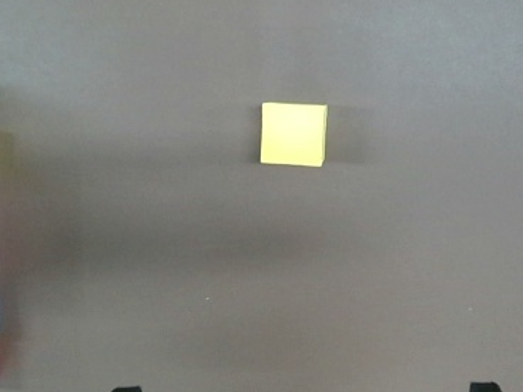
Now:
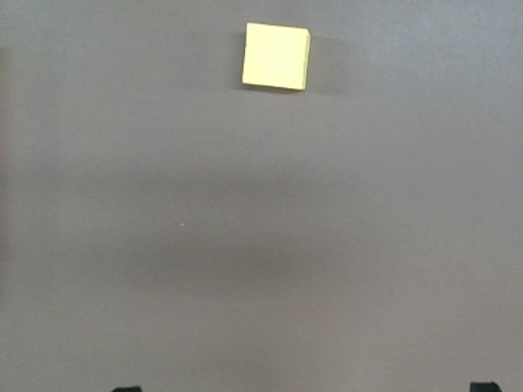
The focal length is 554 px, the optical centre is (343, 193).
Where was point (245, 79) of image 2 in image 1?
[264, 158]
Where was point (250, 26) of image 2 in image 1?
[265, 105]
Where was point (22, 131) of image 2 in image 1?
[44, 214]
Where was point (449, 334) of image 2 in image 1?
hidden
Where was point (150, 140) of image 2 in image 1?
[171, 217]
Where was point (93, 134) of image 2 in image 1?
[114, 214]
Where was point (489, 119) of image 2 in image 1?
[516, 179]
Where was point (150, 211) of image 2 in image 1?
[175, 287]
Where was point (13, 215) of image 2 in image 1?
[40, 296]
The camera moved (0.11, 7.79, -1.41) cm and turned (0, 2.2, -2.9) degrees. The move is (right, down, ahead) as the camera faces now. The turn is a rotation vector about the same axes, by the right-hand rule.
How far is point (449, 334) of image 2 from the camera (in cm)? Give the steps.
Match in image 1: hidden, so can't triangulate
Depth ~ 67.8 cm
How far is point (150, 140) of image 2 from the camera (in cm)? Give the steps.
Match in image 1: (171, 217)
Lens distortion: small
With the camera's turn undone = (171, 217) rotated by (0, -2.2, 2.9) degrees = (146, 208)
Shift in y = 208 - 140 = 68 px
Pixels from centre = 208 - 193 = 15 px
Depth = (focal length * move down - pixels from centre * move ahead) / shift = (554 * 7.79 - 15 * (-1.41)) / 68 = (4315.66 - (-21.15)) / 68 = 4336.81 / 68 = 63.8 cm
